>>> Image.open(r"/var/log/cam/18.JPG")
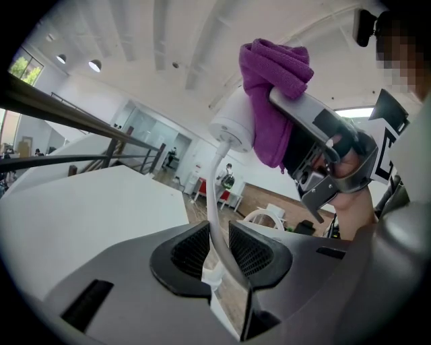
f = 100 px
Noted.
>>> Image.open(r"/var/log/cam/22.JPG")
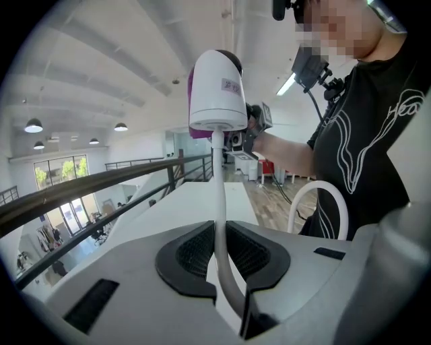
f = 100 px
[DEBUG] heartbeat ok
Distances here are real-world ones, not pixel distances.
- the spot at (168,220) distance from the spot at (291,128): 502 cm
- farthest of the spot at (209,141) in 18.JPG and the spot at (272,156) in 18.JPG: the spot at (209,141) in 18.JPG
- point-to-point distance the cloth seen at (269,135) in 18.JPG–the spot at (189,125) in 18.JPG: 443 cm
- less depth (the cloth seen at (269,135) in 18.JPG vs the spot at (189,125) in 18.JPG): the cloth seen at (269,135) in 18.JPG
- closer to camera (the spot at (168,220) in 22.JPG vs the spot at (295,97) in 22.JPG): the spot at (168,220) in 22.JPG
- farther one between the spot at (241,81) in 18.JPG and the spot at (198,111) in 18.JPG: the spot at (198,111) in 18.JPG
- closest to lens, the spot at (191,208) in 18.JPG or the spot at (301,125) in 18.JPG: the spot at (301,125) in 18.JPG
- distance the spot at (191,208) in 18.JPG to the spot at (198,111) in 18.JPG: 383 cm
